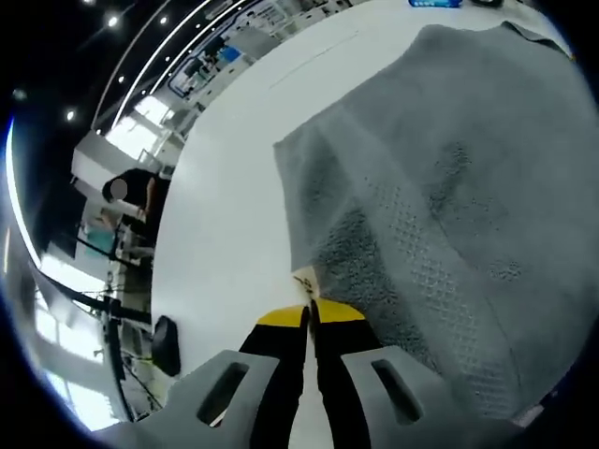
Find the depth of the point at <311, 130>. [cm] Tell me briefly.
It's about 20.1 cm away.
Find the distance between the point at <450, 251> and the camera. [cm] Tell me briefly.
8.6 cm or so.
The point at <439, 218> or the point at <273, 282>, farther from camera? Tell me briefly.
The point at <273, 282> is further away.
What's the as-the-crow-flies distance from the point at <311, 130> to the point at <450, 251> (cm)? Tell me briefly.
Straight line: 17.7 cm.
